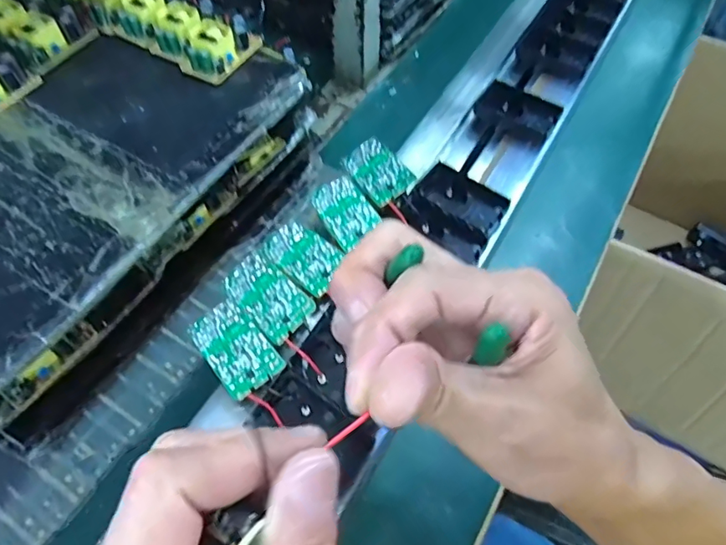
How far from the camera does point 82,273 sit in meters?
0.311

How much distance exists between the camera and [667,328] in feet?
1.781

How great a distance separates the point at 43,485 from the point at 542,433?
1.173ft

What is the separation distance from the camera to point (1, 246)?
32.1 cm

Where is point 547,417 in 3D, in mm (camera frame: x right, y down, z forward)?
(63, 49, 175)

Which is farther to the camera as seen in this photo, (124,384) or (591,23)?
(591,23)

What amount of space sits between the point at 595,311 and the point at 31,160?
55.0 centimetres

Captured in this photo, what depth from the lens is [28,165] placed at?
1.170 feet

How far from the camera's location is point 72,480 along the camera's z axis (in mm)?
364

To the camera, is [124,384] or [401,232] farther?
[124,384]

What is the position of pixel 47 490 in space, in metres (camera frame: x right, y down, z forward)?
(-0.222, 0.153, 0.362)

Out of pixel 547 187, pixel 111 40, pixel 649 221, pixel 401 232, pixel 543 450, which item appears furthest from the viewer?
pixel 649 221

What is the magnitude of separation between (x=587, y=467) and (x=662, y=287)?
41.4 centimetres

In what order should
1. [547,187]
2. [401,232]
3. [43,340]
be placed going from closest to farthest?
[401,232] → [43,340] → [547,187]

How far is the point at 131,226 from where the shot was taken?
329 mm

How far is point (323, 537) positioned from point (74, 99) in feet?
1.268

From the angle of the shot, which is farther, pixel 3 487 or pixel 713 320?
pixel 713 320

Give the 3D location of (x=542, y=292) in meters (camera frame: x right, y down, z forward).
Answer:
(0.066, 0.007, 0.188)

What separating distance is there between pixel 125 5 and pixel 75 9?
4.2cm

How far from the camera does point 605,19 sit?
0.541 meters

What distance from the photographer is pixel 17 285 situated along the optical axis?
30.8cm

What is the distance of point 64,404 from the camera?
0.371 metres

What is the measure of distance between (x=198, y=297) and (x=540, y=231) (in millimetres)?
319
